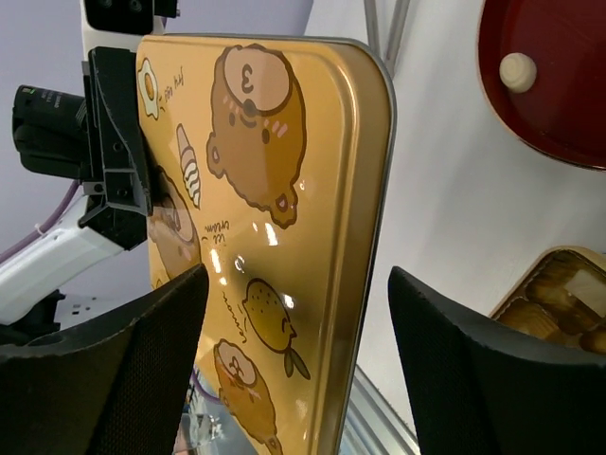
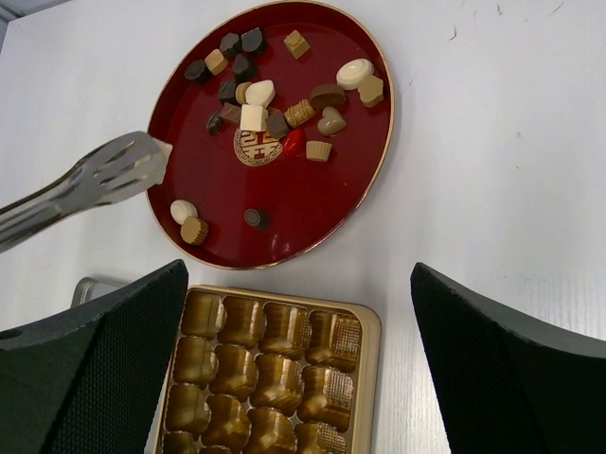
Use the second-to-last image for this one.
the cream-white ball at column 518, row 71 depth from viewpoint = 32 cm
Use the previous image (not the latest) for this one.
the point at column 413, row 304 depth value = 11 cm
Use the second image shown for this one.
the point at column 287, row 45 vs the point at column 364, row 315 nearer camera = The point at column 364, row 315
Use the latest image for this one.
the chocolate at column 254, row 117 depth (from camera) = 39 cm
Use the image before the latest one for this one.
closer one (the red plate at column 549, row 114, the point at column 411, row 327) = The point at column 411, row 327
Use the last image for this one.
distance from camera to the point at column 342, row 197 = 36 cm
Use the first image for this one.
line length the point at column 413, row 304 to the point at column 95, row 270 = 80 cm
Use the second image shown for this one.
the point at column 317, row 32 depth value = 41 cm
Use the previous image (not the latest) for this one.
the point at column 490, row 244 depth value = 33 cm
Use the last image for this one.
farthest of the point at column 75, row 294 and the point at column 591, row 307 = The point at column 75, row 294
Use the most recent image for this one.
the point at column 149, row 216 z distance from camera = 46 cm
